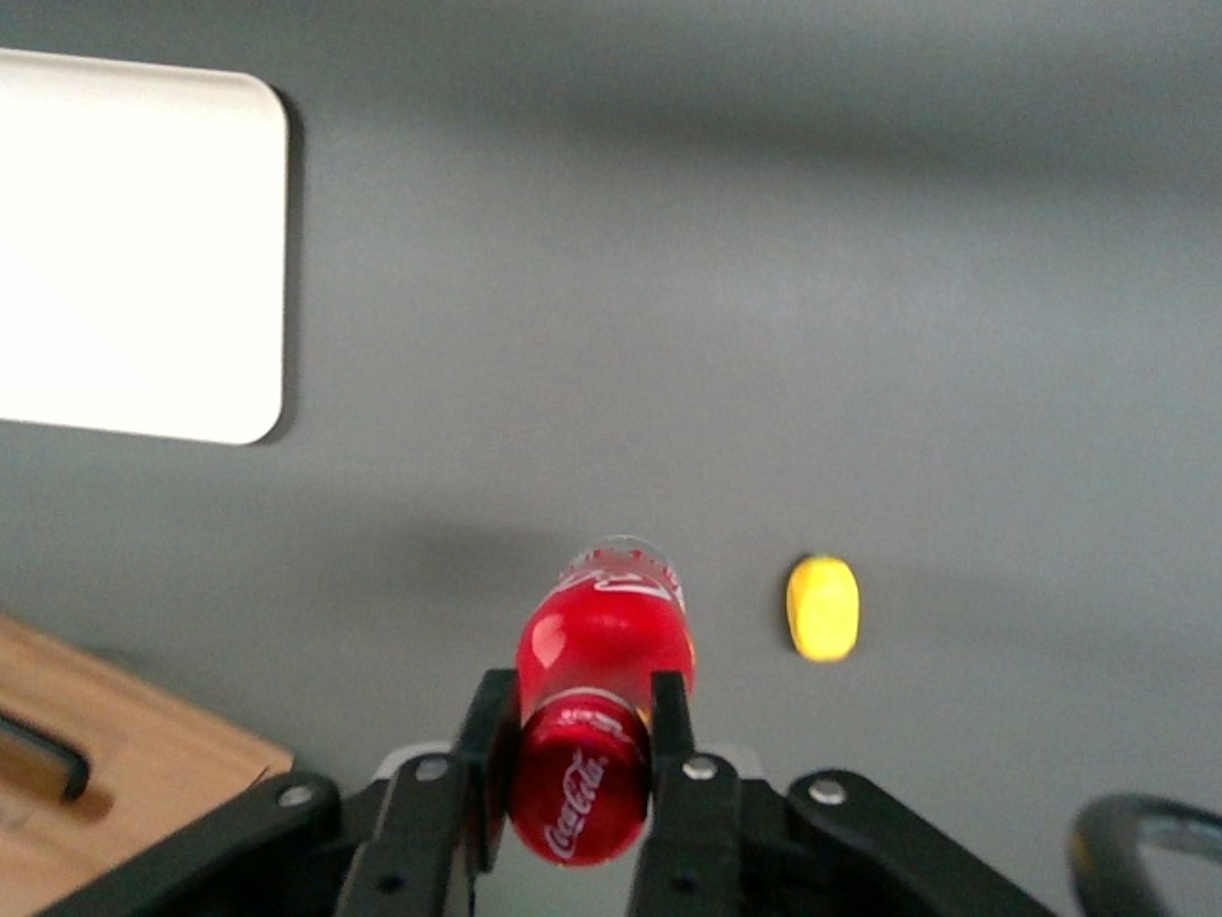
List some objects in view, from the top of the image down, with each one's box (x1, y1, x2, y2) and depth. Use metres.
- white tray: [0, 50, 288, 443]; 0.538 m
- yellow oval object: [787, 556, 859, 661]; 0.532 m
- wooden box: [0, 615, 292, 917]; 0.544 m

